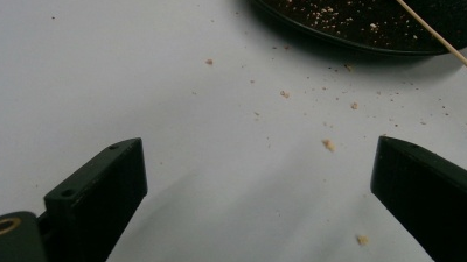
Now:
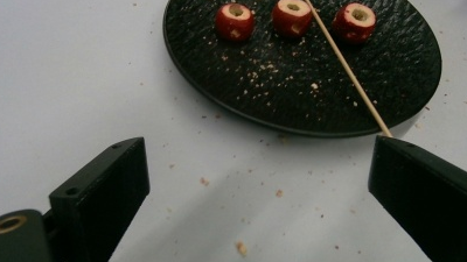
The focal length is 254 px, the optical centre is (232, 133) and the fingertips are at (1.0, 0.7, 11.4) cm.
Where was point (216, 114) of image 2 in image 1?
[285, 46]
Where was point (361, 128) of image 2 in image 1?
[428, 50]
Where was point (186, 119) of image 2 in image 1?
[258, 48]
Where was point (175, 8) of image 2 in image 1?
out of view
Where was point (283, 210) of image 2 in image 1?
[360, 119]
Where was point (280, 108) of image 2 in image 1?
[350, 36]
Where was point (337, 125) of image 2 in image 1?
[406, 47]
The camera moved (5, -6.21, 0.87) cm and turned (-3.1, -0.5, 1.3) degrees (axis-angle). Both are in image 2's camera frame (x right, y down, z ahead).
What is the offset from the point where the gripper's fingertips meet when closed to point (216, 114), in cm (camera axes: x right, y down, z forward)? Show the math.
In image 1: (285, 46)
Lens distortion: small
Without the rotation = (285, 46) rotated by (3.1, 0.5, -1.3) degrees = (286, 29)
Shift in y = 29 - 114 = -85 px
Pixels from centre = 29 - 133 = -104 px
Depth = (focal length * move down - pixels from centre * move ahead) / shift = (254 * (-6.21) - (-104) * 0.87) / (-85) = (-1577.34 - (-90.48)) / (-85) = -1486.86 / (-85) = 17.5 cm
Right of the camera = (x - centre x) * depth / focal length = (216 - 232) * 17.5 / 254 = -1.1 cm
Down from the camera = (y - centre y) * depth / focal length = (114 - 133) * 17.5 / 254 = -1.3 cm
From the fingertips = (right, down, depth) - fingertips = (-1.1, -1.3, 17.5) - (1.0, 0.7, 11.4) = (-2.1, -2.0, 6.1) cm
Between the fingers? no
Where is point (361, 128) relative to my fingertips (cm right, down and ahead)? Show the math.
In image 1: (428, 50)
Lens distortion: small
Without the rotation = (428, 50) rotated by (3.1, 0.5, -1.3) degrees = (433, 29)
Shift in y = 29 - 128 = -99 px
Pixels from centre = 29 - 133 = -104 px
Depth = (focal length * move down - pixels from centre * move ahead) / shift = (254 * (-6.21) - (-104) * 0.87) / (-99) = (-1577.34 - (-90.48)) / (-99) = -1486.86 / (-99) = 15.0 cm
Right of the camera = (x - centre x) * depth / focal length = (361 - 232) * 15.0 / 254 = 7.6 cm
Down from the camera = (y - centre y) * depth / focal length = (128 - 133) * 15.0 / 254 = -0.3 cm
From the fingertips = (right, down, depth) - fingertips = (7.6, -0.3, 15.0) - (1.0, 0.7, 11.4) = (6.6, -1.0, 3.6) cm
Between the fingers? no
